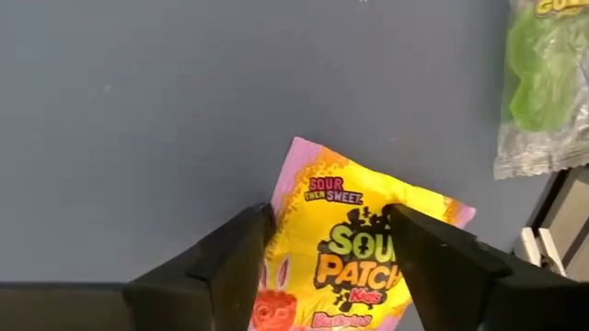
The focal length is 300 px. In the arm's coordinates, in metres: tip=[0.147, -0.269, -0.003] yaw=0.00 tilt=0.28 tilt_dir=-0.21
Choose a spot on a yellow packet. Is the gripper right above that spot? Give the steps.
Yellow packet: pixel (304, 184)
Where the gripper would land: (324, 220)
Offset right in the picture ≈ -0.009 m
Offset up in the picture ≈ 0.018 m
Picture right, in the arm's axes = (cos(yaw), sin(yaw)) = (cos(0.00), sin(0.00)) = (1.000, 0.000)
Picture up, in the arm's axes = (-sin(yaw), cos(yaw)) = (0.000, 1.000)
Move = offset right × picture right + offset up × picture up = -0.009 × (1.000, 0.000) + 0.018 × (0.000, 1.000) = (-0.009, 0.018) m
Target = tip + move = (0.147, -0.269) + (-0.009, 0.018) = (0.138, -0.251) m
Length of the move = √((-0.009)² + 0.018²) = 0.02012 m
Lined up (within 0.02 m)? 0.02012 ≥ 0.02, so no
